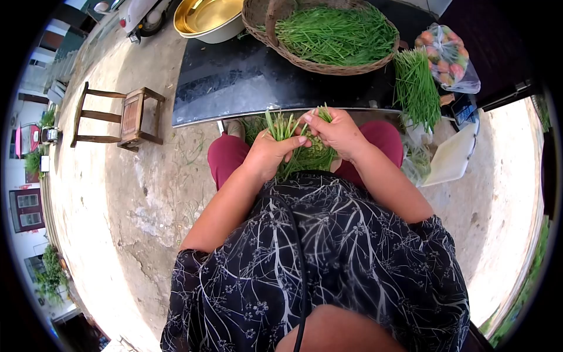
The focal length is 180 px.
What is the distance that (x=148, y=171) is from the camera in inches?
43.53

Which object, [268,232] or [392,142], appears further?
[392,142]

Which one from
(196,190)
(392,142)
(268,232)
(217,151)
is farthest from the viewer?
(196,190)

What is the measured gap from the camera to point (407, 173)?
75.9cm

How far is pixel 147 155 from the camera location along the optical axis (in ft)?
3.58

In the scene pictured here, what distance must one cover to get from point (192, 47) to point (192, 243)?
730 mm

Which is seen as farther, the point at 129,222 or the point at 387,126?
the point at 129,222

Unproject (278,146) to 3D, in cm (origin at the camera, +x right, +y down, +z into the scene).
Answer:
(-0.3, -4.7, 30.1)

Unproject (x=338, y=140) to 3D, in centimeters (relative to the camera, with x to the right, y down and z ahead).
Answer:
(9.2, -5.3, 27.7)

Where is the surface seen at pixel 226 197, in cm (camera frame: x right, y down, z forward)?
(-9.2, 4.0, 29.3)

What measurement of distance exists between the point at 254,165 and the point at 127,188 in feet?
4.94

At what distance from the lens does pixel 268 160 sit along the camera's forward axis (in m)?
0.30

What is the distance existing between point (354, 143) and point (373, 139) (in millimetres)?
216

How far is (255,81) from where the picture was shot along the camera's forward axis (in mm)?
505

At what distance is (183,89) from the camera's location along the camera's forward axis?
54.4 centimetres

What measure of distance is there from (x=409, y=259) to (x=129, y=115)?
145.9cm

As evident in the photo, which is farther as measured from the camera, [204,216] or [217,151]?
[217,151]

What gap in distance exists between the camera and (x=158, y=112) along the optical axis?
1.07 meters

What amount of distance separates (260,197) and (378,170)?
0.725 ft

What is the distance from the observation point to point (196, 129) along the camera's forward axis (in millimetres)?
1020

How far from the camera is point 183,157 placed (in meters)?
1.06

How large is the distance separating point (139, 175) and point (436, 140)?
83.47 inches

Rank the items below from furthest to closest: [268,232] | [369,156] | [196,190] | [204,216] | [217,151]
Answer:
[196,190]
[217,151]
[204,216]
[369,156]
[268,232]
